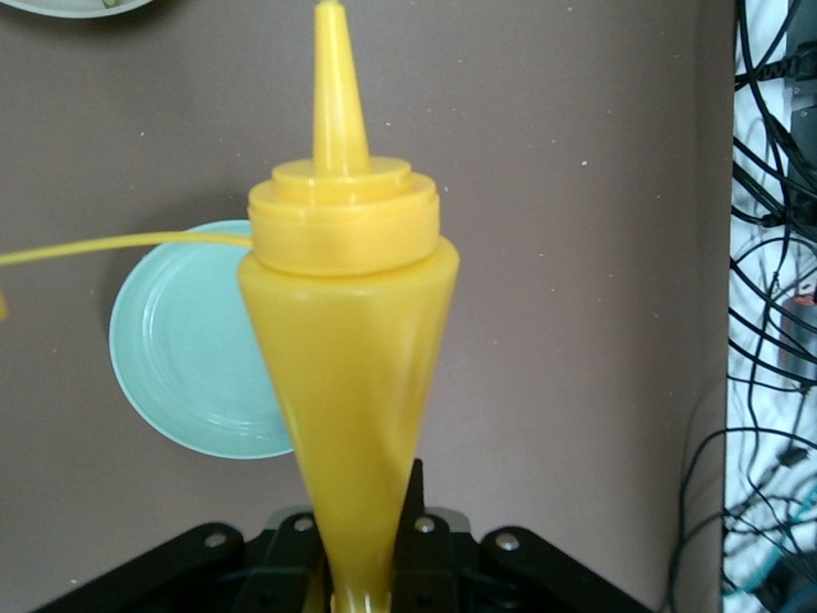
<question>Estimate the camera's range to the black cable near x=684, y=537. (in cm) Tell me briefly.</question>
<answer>60.6cm or so.</answer>
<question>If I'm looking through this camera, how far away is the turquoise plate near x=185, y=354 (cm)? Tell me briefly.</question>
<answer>It's about 39.1cm away.</answer>
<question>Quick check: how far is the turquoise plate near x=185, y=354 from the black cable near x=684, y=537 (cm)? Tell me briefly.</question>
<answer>Just about 61.3cm.</answer>
